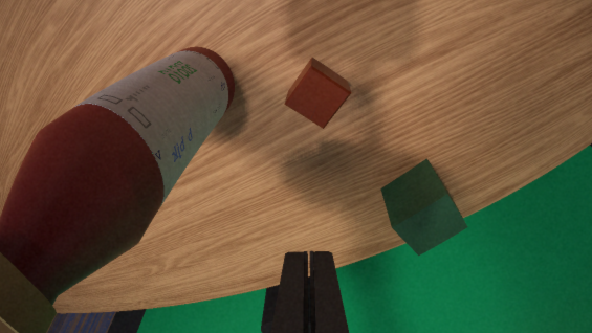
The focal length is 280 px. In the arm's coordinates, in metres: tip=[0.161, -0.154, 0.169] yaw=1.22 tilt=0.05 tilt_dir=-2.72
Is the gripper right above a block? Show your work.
Block: pixel (318, 93)
Spot straight below the gripper: (313, 120)
Gap right in the picture ≈ 0.003 m
Gap up in the picture ≈ 0.029 m
Picture right, in the arm's axes = (cos(yaw), sin(yaw)) = (cos(1.22), sin(1.22)) = (0.344, 0.939)
Picture up, in the arm's axes = (-sin(yaw), cos(yaw)) = (-0.939, 0.344)
Move = gap right × picture right + gap up × picture up = 0.003 × (0.344, 0.939) + 0.029 × (-0.939, 0.344) = (-0.026, 0.013) m
Goal = tip + move = (0.161, -0.154) + (-0.026, 0.013) = (0.135, -0.141) m
Length of the move = √((-0.026)² + 0.013²) = 0.029 m
Lined up (within 0.02 m)? 0.029 ≥ 0.02, so no
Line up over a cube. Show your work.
Cube: pixel (421, 208)
Spot straight below the gripper: (313, 120)
Gap right in the picture ≈ 0.072 m
Gap up in the picture ≈ -0.042 m
Picture right, in the arm's axes = (cos(yaw), sin(yaw)) = (cos(1.22), sin(1.22)) = (0.344, 0.939)
Picture up, in the arm's axes = (-sin(yaw), cos(yaw)) = (-0.939, 0.344)
Move = gap right × picture right + gap up × picture up = 0.072 × (0.344, 0.939) + (-0.042) × (-0.939, 0.344) = (0.064, 0.053) m
Goal = tip + move = (0.161, -0.154) + (0.064, 0.053) = (0.225, -0.101) m
Length of the move = √(0.064² + 0.053²) = 0.083 m
Already lined up (within 0.02 m)? 0.083 ≥ 0.02, so no
